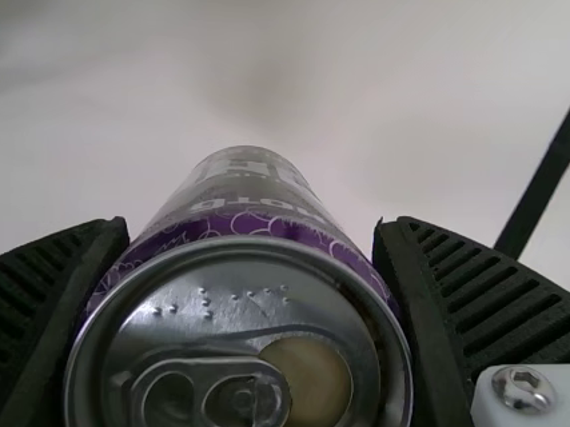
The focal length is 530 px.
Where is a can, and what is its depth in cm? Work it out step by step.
Pixel: (236, 386)
Edge pixels: (79, 333), (401, 333)
Size in the image = 401 - 79 = 322 px
Physical size ~ 5.0 cm
Distance = focal length * physical size / size in the image = 530 * 5.0 / 322 = 8.2 cm
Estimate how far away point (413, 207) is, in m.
0.335
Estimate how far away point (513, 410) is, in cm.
6.2
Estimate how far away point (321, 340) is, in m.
0.083
